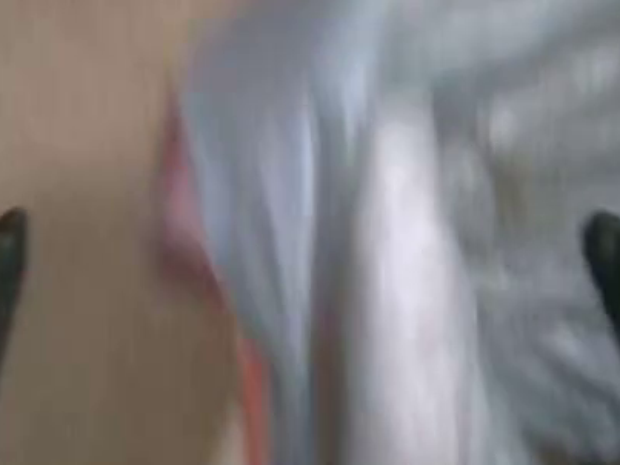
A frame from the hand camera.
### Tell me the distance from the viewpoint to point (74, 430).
33.5 cm

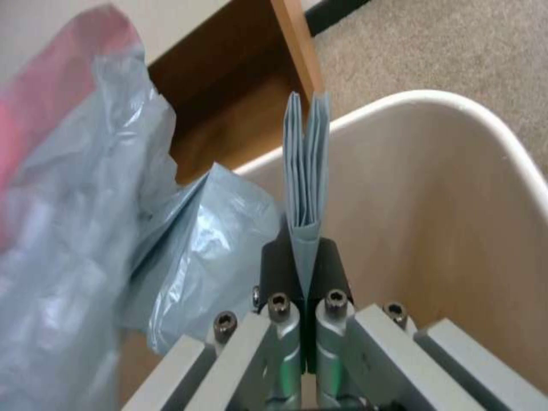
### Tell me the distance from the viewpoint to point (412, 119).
19.5 cm

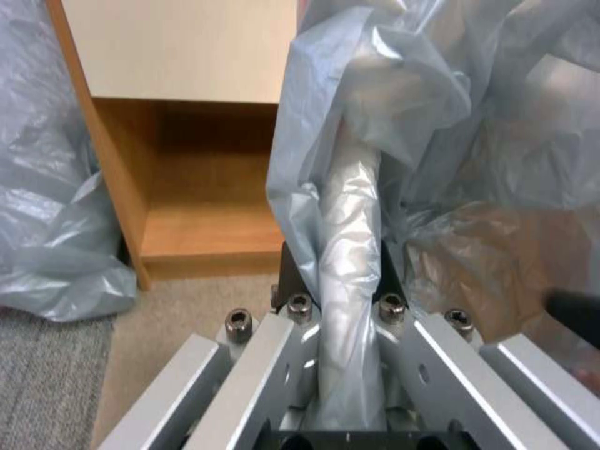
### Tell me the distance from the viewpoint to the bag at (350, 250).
10.6 cm

